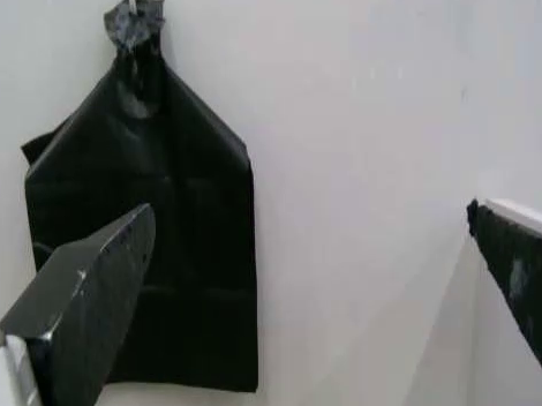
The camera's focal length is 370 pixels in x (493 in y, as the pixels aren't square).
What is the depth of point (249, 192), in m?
0.490
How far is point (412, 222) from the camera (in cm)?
55.5
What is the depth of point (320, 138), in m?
0.532
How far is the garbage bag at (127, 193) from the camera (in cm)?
48.3
